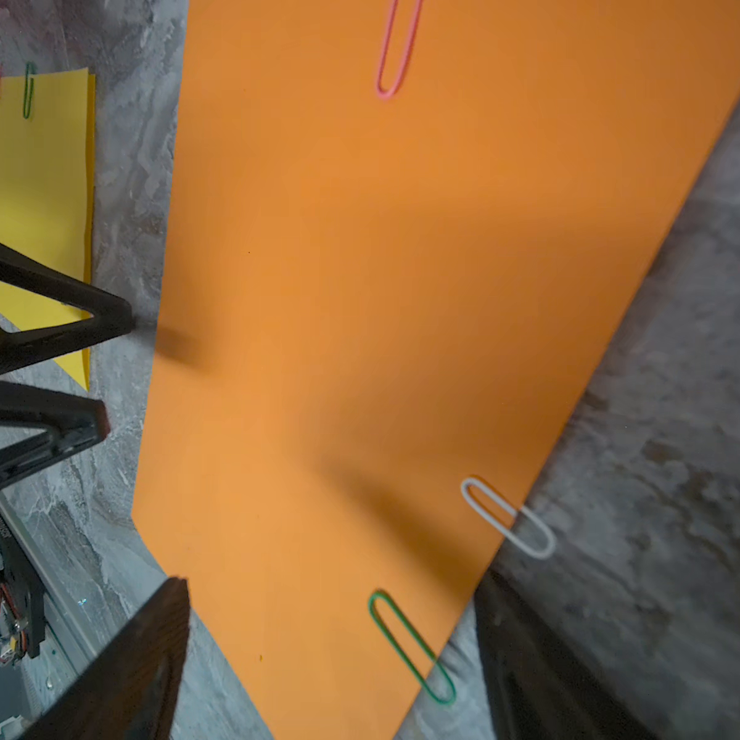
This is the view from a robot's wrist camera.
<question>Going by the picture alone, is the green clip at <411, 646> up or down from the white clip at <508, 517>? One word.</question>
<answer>down</answer>
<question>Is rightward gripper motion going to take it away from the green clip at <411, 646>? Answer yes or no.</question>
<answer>no</answer>
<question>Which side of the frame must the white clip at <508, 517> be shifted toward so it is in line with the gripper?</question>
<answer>left</answer>
